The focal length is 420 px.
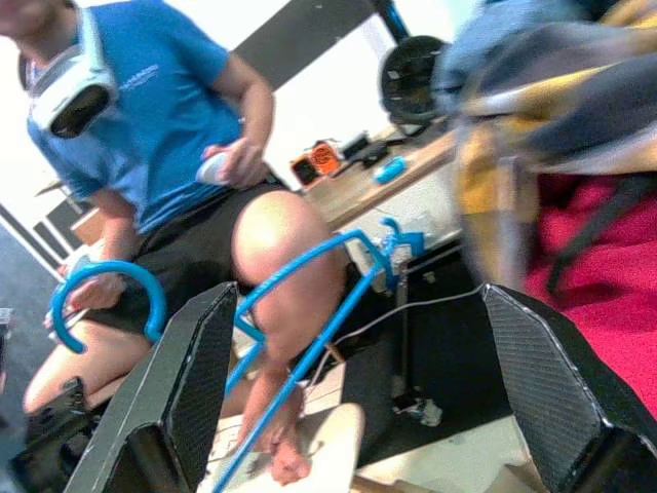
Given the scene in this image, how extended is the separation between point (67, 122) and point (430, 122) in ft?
2.162

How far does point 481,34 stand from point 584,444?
31.8cm

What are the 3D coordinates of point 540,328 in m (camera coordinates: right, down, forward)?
(0.043, 0.018, 0.084)

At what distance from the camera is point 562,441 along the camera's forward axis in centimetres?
7.5

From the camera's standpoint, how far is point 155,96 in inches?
31.35

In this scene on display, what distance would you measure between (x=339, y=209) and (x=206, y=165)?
27.7 cm

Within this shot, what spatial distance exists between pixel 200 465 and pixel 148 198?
84.5 cm

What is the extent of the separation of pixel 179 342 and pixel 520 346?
2.87 inches

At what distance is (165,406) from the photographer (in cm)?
6.7

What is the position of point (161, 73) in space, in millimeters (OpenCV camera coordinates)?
(-328, -322, 796)

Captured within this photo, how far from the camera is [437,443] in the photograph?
4.081 ft

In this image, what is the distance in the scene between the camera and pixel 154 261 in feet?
2.645

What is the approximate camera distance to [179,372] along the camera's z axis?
73 mm

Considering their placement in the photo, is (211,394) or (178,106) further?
(178,106)

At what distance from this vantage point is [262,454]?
2.602ft

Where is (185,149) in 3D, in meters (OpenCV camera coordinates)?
(-0.296, -0.184, 0.838)

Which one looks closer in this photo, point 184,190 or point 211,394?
point 211,394

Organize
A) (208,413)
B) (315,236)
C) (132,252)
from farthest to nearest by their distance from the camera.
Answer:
(132,252) → (315,236) → (208,413)

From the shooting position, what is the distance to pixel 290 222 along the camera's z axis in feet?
2.000

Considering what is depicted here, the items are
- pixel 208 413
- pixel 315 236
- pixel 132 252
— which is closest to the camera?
pixel 208 413

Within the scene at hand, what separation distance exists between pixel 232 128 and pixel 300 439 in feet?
2.176

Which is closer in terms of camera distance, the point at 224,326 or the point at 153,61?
the point at 224,326

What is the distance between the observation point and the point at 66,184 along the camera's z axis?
83.4cm
